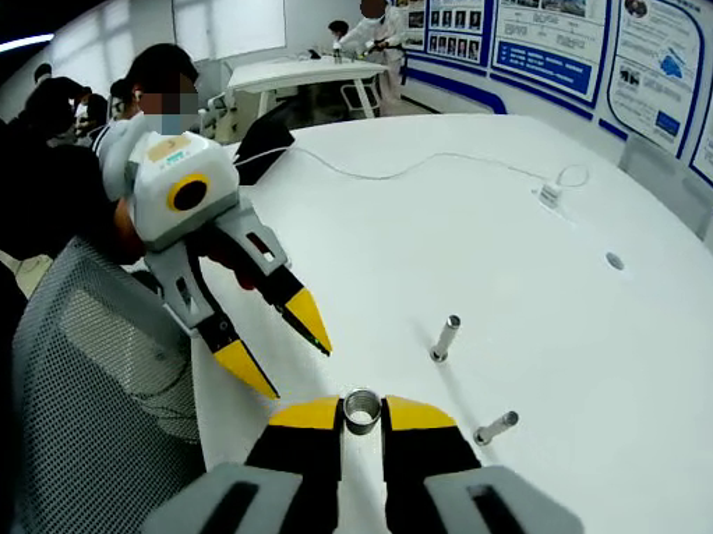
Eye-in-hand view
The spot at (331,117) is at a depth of 254.0 cm.
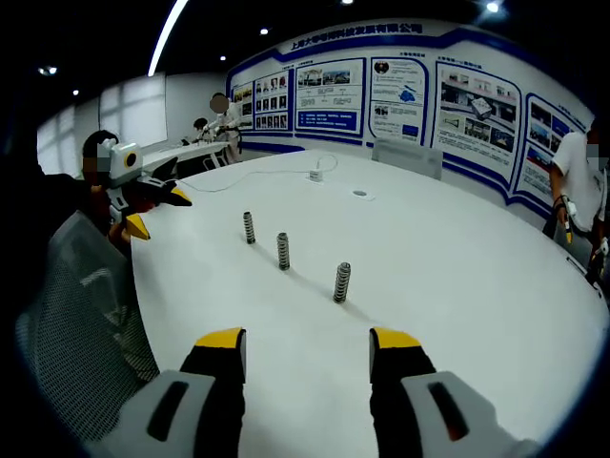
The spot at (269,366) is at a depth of 16.9 cm.
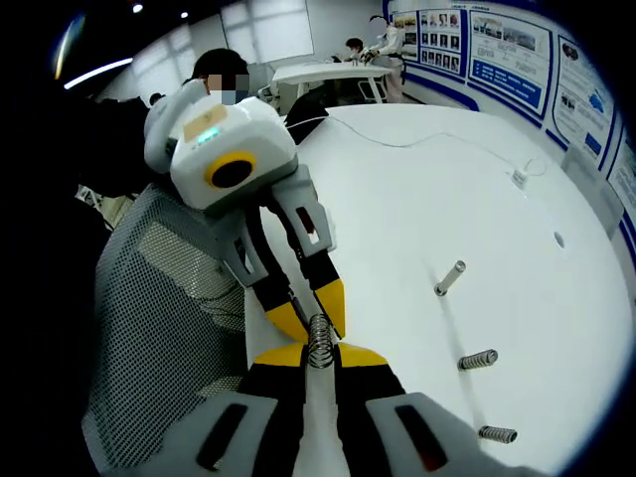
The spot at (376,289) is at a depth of 23.0 cm.
